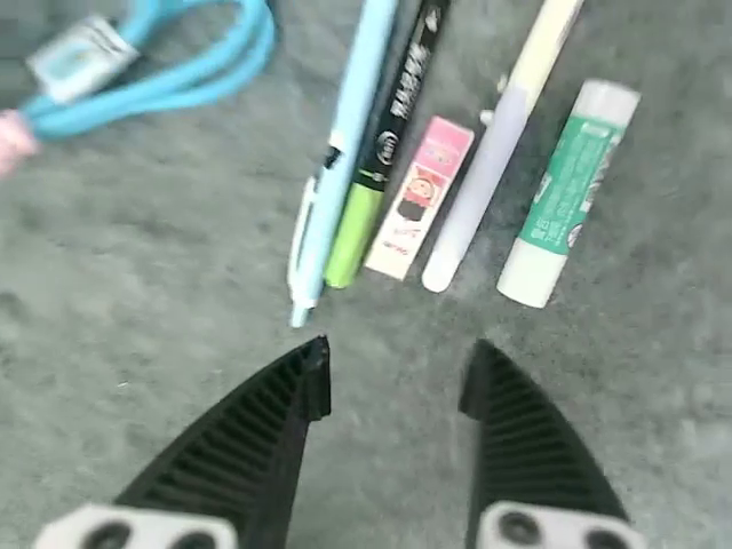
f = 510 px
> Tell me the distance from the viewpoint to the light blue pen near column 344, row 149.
~7.6 inches
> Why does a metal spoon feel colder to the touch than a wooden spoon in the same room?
Metal conducts heat away from the hand more quickly than wood does.
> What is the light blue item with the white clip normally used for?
It is normally used for writing on paper.
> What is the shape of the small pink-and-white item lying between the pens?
A narrow rectangular block
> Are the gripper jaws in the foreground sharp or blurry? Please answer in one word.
Blurry
